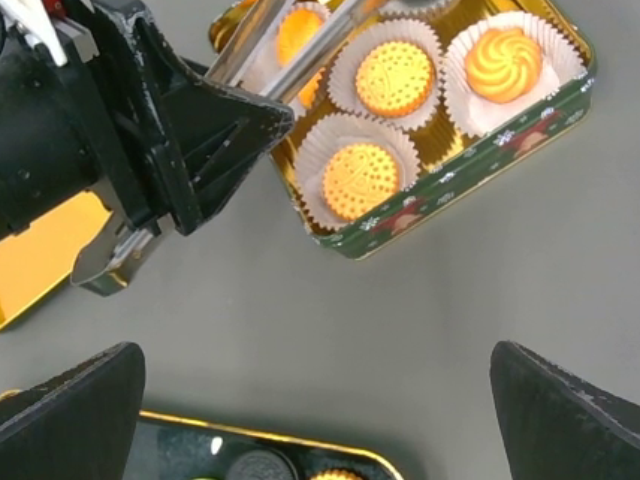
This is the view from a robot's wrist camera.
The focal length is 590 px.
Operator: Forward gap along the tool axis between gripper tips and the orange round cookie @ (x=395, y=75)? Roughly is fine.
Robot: I'd say 24cm.
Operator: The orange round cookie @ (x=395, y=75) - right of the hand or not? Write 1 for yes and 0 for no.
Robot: 1
